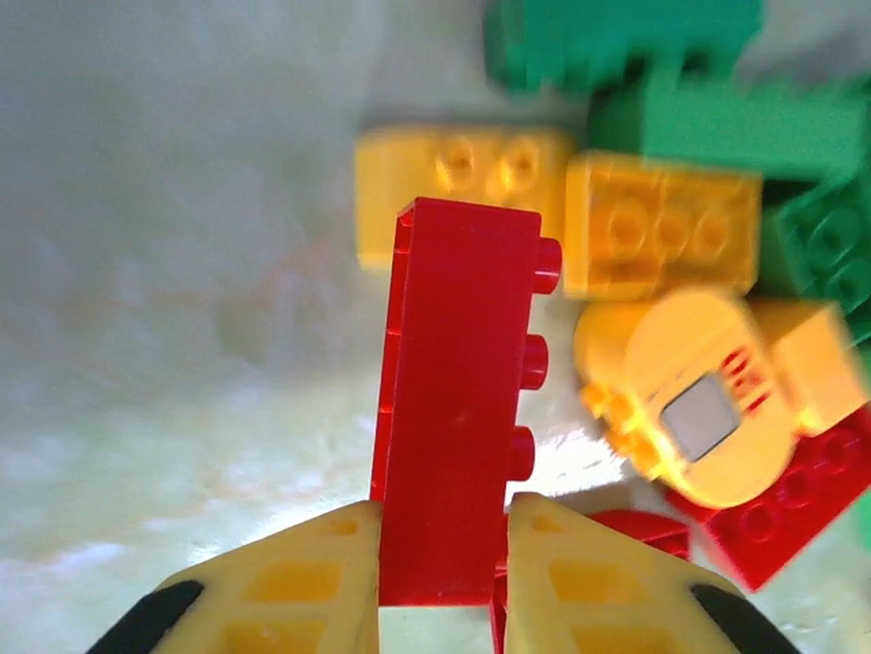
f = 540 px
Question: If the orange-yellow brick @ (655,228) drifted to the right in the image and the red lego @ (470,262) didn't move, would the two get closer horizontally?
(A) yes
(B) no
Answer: (B)

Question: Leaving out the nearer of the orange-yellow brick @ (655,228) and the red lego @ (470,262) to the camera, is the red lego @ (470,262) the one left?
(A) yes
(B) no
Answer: (B)

